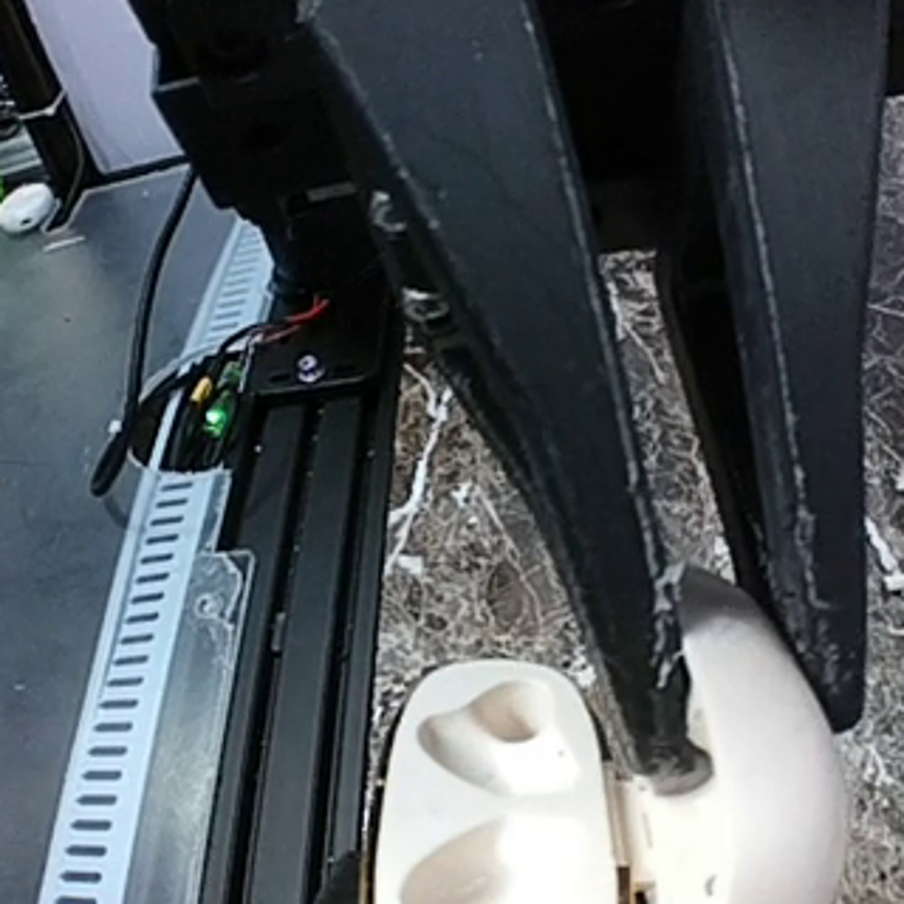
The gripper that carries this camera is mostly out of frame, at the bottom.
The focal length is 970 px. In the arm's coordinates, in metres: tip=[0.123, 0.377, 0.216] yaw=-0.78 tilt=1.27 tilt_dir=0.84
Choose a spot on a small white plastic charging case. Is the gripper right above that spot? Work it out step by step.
Small white plastic charging case: at (512, 848)
Where the gripper would land: (494, 892)
Gap right in the image: about 0.005 m
Gap up in the image: about -0.002 m
Image right, in the arm's axes = (cos(yaw), sin(yaw)) = (cos(-0.78), sin(-0.78)) = (0.711, -0.703)
Image up, in the arm's axes = (-sin(yaw), cos(yaw)) = (0.703, 0.711)
Move = gap right * image right + gap up * image up = 0.005 * (0.711, -0.703) + (-0.002) * (0.703, 0.711) = (0.002, -0.005) m
Goal = tip + move = (0.123, 0.377) + (0.002, -0.005) = (0.125, 0.372) m
Distance to move = sqrt(0.002^2 + (-0.005)^2) = 0.005 m
Lined up (within 0.02 m)? 0.005 < 0.02, so yes
